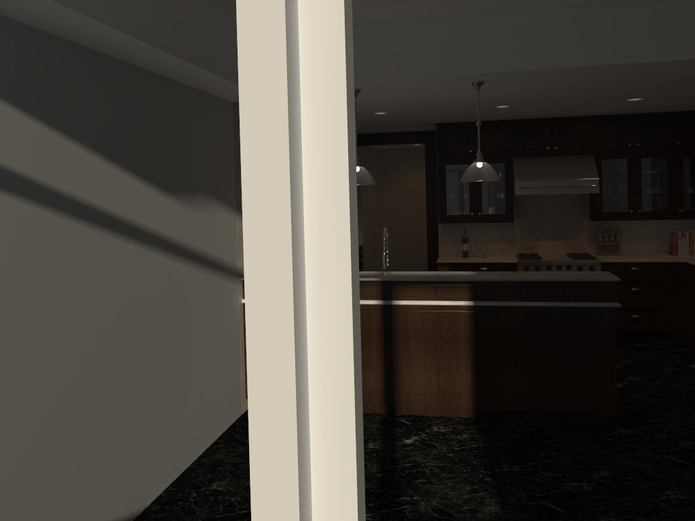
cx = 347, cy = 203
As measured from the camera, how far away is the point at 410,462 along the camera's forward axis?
3.84 meters

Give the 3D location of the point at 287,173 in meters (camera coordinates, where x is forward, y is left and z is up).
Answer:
(0.75, 0.07, 0.04)

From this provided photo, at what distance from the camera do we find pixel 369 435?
14.1 feet

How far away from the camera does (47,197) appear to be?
8.68 ft

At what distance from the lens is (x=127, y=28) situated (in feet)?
9.02

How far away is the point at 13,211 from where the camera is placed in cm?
244

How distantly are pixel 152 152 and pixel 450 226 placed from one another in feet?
16.2

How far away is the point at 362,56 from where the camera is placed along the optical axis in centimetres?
453

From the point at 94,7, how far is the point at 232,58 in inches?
58.7

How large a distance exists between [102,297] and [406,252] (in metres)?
8.75

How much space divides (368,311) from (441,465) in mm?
1266

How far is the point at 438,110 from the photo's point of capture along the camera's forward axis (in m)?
6.28

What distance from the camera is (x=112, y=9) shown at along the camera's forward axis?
2.63 meters

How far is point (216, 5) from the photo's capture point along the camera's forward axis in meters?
3.73

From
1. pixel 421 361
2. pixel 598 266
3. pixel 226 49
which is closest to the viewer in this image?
pixel 226 49

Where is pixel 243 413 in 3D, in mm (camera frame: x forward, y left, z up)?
(4800, 829, -1679)

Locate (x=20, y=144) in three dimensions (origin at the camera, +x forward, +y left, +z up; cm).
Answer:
(249, 136, 25)

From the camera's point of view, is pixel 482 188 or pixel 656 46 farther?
pixel 482 188

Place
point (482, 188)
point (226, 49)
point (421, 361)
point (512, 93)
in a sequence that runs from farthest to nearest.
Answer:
point (482, 188)
point (512, 93)
point (421, 361)
point (226, 49)

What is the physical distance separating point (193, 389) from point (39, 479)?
1.44 m

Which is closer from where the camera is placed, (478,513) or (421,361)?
(478,513)

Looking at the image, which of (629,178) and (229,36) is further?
(629,178)

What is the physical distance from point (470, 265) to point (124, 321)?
4742 mm
